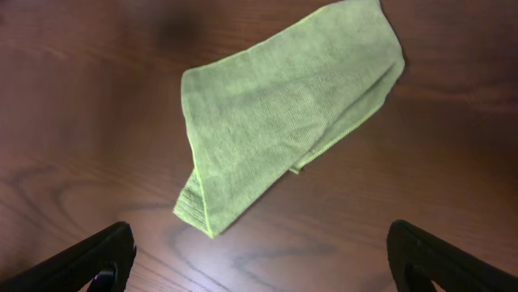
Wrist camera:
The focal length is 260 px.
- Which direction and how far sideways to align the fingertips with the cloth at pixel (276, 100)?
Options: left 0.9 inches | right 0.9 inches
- right 0.9 inches
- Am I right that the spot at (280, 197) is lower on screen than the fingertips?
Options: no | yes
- no
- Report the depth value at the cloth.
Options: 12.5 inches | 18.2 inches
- 12.5 inches
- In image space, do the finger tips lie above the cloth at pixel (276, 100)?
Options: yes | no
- no
